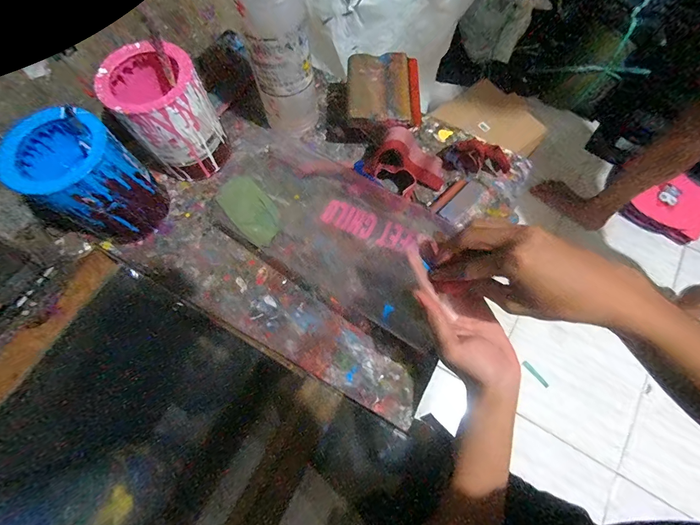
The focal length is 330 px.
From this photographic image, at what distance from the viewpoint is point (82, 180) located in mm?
347

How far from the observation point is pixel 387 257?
0.444 m

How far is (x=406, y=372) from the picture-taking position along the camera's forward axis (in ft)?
1.317

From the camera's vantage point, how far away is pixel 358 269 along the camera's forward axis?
0.443 m

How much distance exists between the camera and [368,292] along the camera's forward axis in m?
0.432

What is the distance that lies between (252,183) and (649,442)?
1205 mm

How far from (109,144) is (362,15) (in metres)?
0.509

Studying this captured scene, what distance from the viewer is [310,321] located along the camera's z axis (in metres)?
0.423

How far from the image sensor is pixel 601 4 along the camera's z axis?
1129mm

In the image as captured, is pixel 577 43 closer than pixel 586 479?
No

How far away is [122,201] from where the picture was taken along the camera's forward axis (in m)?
0.398

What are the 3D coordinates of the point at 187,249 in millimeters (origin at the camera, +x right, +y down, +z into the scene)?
(-225, -18, 459)

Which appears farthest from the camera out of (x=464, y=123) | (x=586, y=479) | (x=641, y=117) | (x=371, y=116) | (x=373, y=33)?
(x=464, y=123)

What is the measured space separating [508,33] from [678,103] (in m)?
0.600

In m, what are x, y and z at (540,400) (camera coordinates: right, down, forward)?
(0.570, 0.413, 0.991)

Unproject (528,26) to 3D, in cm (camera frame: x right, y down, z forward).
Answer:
(63.9, -84.2, 118.1)

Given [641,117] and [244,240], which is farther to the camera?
[641,117]

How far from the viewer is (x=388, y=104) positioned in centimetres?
45.1

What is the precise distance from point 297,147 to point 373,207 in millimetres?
156

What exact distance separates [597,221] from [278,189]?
125.6cm

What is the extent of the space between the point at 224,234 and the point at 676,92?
1461mm

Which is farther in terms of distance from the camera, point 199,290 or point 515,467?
point 515,467

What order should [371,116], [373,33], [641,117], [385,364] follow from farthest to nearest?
[641,117]
[373,33]
[371,116]
[385,364]
